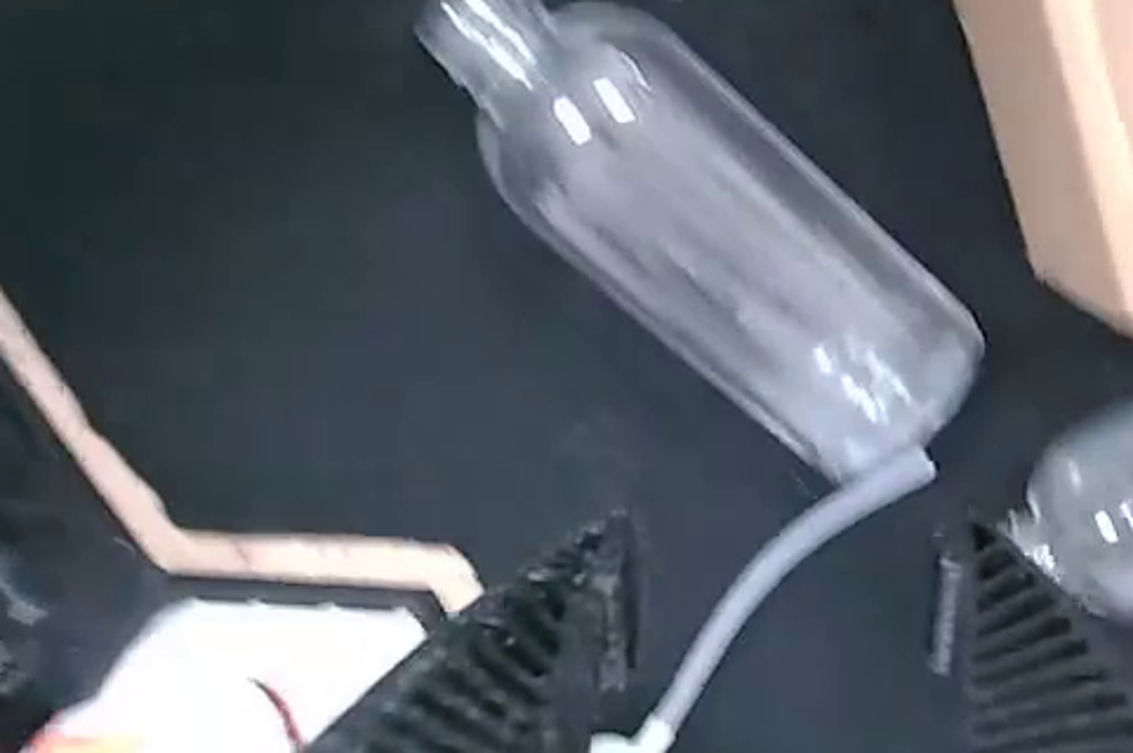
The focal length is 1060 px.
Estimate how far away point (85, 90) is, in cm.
20.2
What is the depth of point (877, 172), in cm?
21.7
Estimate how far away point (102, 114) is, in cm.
20.3
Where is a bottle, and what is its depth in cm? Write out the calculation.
Location: (618, 147)
Edge pixels: (611, 294), (767, 124)
Size in the image = sqrt((767 - 611)^2 + (294 - 124)^2) = 231 px
Real size: about 4.2 cm
Distance = focal length * real size / size in the image = 1060 * 4.2 / 231 = 19.3 cm
